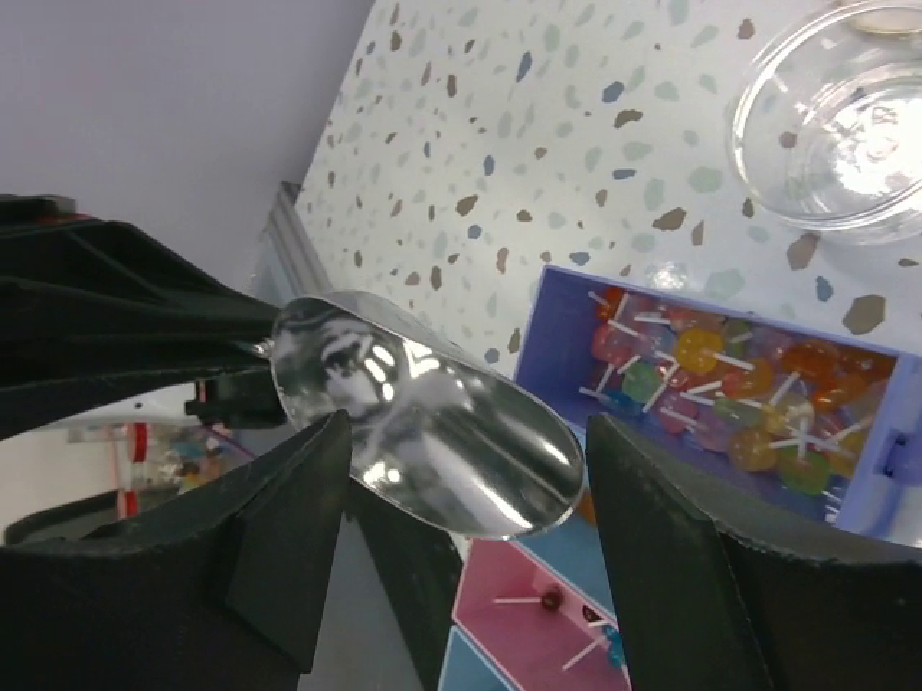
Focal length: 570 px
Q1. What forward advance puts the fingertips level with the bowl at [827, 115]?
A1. 17.1 cm

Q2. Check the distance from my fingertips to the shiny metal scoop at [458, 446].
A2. 1.3 cm

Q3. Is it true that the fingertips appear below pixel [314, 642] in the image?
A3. No

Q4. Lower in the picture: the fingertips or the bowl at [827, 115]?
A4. The fingertips

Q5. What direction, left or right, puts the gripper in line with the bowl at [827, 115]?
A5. Right

